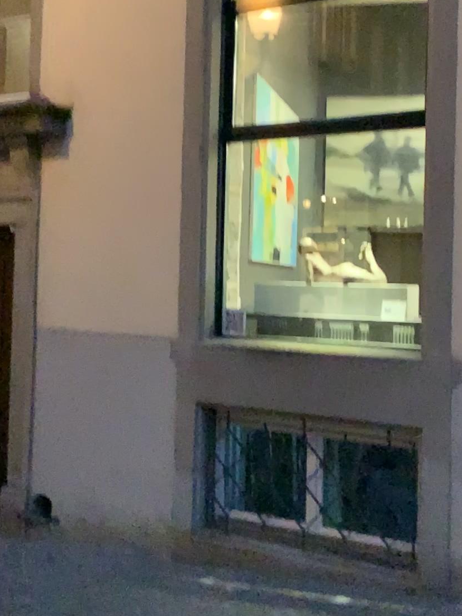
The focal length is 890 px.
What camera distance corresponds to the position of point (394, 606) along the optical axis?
4500 mm

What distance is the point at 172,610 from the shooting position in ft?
14.9

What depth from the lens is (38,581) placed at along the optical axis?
506 centimetres

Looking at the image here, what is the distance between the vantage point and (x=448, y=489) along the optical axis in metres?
4.82

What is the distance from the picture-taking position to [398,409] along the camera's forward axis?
4989 mm

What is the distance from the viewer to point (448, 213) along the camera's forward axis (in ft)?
15.7

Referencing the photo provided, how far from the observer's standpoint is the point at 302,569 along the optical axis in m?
5.10

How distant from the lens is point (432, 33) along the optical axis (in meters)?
4.76
